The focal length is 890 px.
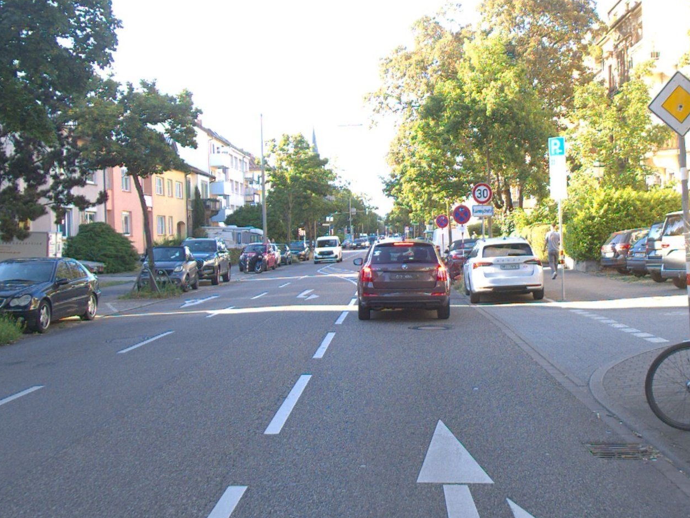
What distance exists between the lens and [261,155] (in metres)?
54.5

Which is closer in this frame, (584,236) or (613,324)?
(613,324)

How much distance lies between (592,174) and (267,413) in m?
30.6

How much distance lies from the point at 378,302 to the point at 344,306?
500 cm

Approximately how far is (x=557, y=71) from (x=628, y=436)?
50.8 m

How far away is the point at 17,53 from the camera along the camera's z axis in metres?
15.3

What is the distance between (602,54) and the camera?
187 feet

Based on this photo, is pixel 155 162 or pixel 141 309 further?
pixel 155 162

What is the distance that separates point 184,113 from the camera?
94.2 ft

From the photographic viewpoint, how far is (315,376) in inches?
396

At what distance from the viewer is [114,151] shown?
27.0 meters

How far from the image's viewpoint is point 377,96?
51.1 m

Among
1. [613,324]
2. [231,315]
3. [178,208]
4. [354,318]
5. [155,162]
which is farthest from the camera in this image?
[178,208]

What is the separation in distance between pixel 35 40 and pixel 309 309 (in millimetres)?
7901

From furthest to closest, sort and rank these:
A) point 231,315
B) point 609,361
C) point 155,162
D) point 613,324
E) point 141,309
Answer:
1. point 155,162
2. point 141,309
3. point 231,315
4. point 613,324
5. point 609,361

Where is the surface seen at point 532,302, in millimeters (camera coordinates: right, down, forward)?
(4256, 941, 20024)

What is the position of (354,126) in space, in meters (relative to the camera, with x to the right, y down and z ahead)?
(0.59, -7.39, 52.29)

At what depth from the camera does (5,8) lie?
15.8 m

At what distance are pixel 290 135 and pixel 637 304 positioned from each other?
49877mm

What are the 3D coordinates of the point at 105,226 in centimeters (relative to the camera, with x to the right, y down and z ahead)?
(-1367, -177, 5246)

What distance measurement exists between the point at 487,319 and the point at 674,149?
25.9m

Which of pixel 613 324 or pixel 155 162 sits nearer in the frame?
pixel 613 324

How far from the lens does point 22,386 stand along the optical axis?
1071 cm
